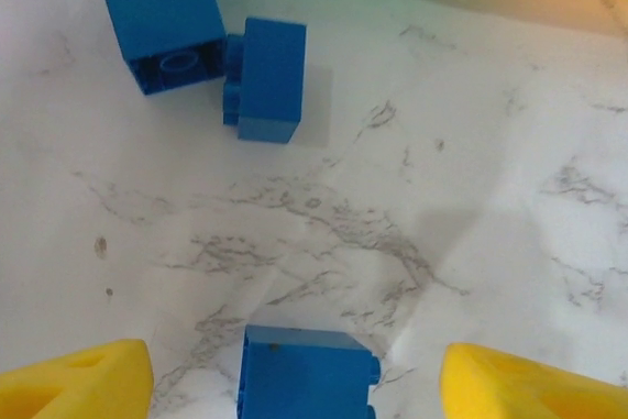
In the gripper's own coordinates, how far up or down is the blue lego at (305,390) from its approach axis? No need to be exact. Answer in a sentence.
The up/down move of the end effector in its own frame that lines it up with the blue lego at (305,390) is 3 cm down.

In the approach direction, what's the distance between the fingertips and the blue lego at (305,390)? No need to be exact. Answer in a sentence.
The gripper's remaining advance to be level with the blue lego at (305,390) is 2 cm.

